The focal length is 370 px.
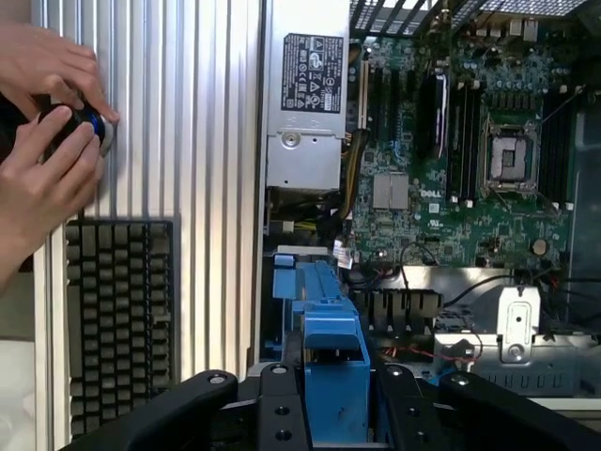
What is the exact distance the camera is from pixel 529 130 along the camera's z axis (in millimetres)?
475

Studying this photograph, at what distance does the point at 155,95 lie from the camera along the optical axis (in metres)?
0.471

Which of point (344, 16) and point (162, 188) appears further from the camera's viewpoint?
point (162, 188)

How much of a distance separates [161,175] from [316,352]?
1.372 ft

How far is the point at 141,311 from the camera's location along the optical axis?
0.446m

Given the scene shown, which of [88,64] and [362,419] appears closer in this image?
[362,419]

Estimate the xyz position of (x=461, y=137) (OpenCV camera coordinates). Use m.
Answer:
(0.199, -0.114, 0.454)

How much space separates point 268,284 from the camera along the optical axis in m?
0.344

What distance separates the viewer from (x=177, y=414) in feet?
0.279

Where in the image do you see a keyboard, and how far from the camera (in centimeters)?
[118,310], 45.1 centimeters

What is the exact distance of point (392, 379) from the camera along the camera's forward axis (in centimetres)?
10.4

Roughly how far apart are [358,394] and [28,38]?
1.663ft

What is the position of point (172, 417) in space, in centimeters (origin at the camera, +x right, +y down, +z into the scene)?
(-2.9, 4.3, 8.4)

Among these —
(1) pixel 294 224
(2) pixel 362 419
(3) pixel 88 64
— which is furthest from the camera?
(3) pixel 88 64

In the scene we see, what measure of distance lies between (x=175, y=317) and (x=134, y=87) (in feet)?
0.987

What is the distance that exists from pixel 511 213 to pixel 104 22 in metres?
0.579

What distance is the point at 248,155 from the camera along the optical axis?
0.483 m

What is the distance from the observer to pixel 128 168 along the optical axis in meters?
0.474
